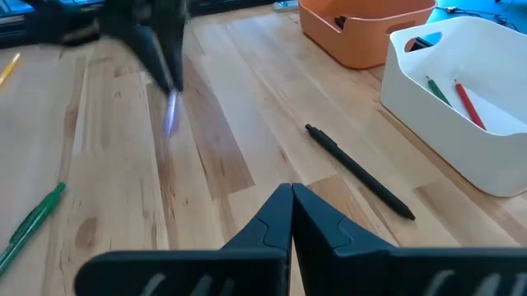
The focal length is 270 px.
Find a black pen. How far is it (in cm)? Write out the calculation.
Location: (328, 144)
Opposite edges: (306, 125), (413, 220)
Apparent span = √((413 - 306)² + (220 - 125)²) = 143 px
True span ≈ 14.2 cm
Distance from the camera = focal length · true span / apparent span = 270 · 14.2 / 143 = 26.8 cm
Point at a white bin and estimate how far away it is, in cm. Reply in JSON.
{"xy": [476, 56], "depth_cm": 33.5}
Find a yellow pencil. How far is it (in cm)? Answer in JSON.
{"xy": [11, 65], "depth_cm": 42.1}
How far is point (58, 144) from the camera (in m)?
0.30
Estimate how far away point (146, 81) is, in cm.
38.7
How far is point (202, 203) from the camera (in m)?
0.25
